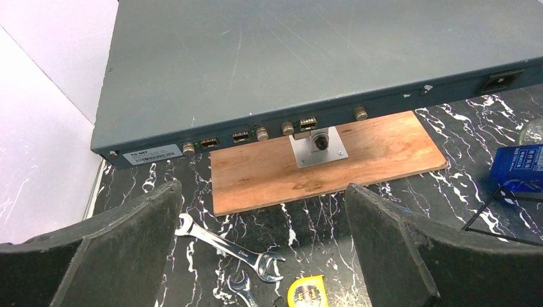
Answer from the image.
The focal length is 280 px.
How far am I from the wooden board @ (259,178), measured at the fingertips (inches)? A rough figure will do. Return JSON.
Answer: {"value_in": 15}
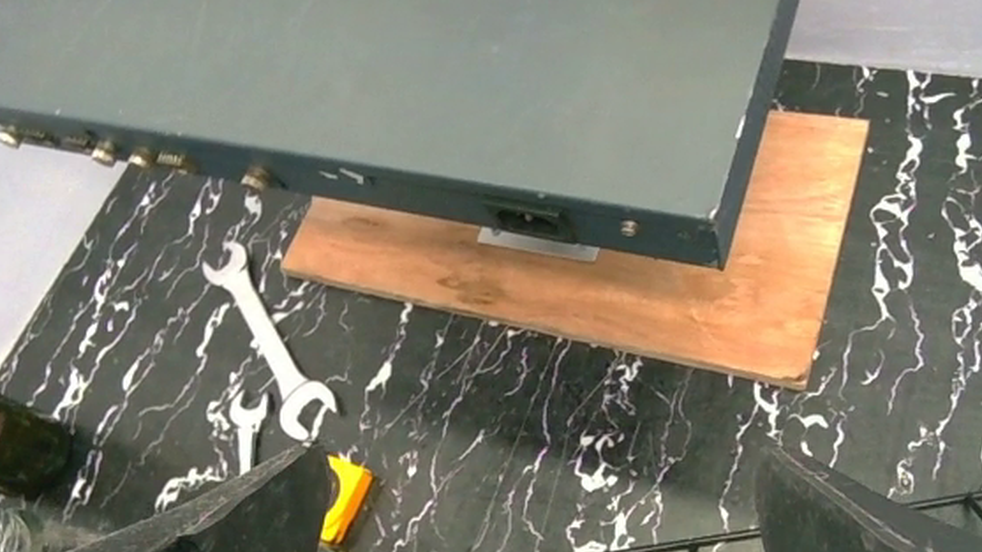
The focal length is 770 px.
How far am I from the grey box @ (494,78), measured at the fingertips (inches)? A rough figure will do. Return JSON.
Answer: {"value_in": 7}
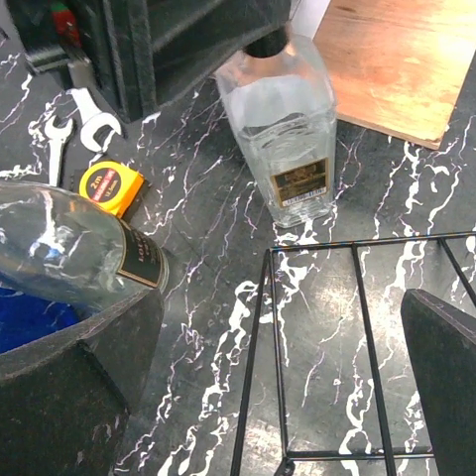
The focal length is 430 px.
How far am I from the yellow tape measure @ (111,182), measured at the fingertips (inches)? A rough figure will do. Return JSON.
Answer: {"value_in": 14}
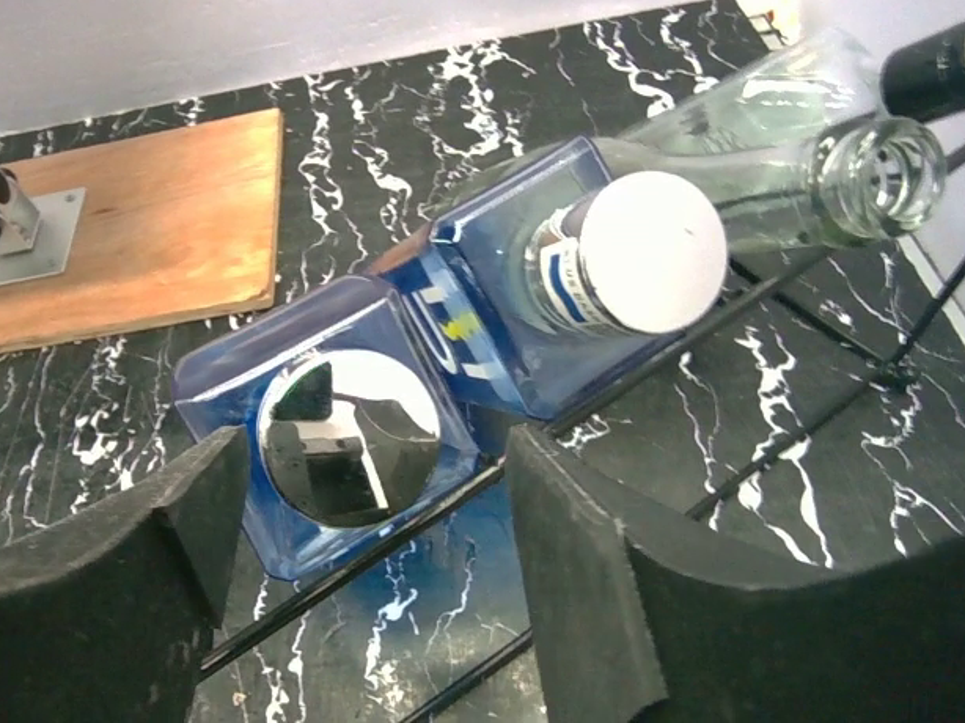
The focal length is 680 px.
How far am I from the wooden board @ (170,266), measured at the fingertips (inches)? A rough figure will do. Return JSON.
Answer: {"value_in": 16}
